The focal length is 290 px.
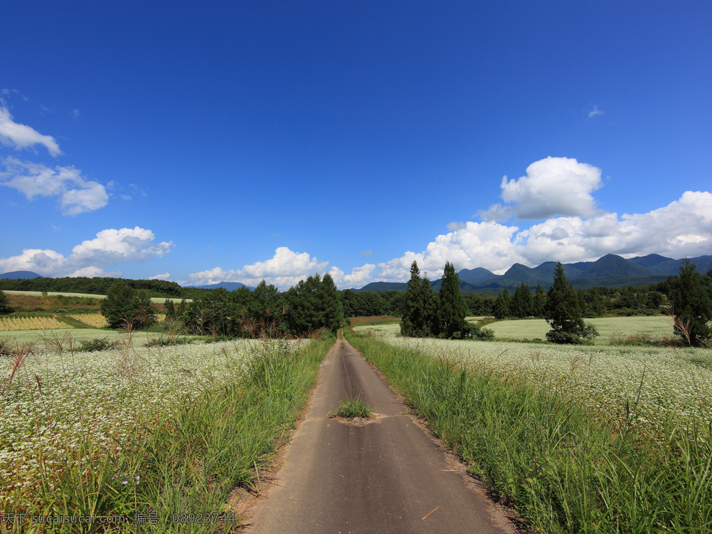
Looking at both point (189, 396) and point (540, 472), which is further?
point (189, 396)

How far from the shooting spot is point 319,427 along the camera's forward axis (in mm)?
6274

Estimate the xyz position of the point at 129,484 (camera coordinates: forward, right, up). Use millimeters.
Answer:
(3047, -2274, -2216)

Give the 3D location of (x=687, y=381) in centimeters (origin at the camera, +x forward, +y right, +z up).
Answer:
(748, 920, -322)

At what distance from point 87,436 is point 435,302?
3727cm

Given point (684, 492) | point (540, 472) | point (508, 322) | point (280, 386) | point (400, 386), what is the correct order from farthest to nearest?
point (508, 322) > point (400, 386) > point (280, 386) > point (540, 472) > point (684, 492)

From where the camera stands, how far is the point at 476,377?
7494mm

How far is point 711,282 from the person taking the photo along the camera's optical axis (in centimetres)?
2816

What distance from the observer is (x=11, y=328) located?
38469mm

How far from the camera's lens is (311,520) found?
315 centimetres

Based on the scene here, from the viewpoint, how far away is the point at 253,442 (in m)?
4.64

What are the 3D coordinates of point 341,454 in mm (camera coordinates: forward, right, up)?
(4888, -211, -3194)

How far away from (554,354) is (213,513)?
18.9 meters

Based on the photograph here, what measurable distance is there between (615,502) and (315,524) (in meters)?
3.08

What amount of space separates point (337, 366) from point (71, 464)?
13694 millimetres

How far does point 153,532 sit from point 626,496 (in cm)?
437

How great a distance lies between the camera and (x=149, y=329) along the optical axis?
1175cm

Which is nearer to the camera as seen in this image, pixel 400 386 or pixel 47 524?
pixel 47 524

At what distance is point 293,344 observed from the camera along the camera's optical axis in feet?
50.0

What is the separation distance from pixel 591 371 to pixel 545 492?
30.3 feet

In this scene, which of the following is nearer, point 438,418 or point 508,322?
point 438,418

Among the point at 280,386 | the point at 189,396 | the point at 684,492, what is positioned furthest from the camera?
the point at 280,386

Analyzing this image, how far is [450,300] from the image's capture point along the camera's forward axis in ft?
114
